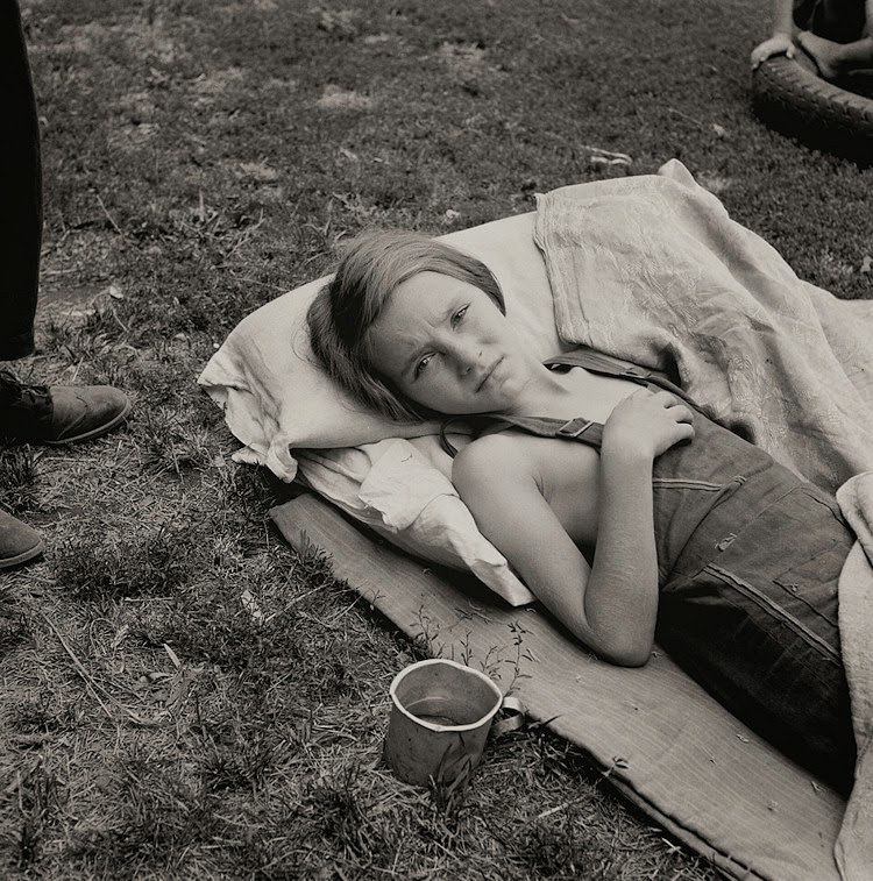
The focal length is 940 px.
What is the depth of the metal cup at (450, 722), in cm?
214.6
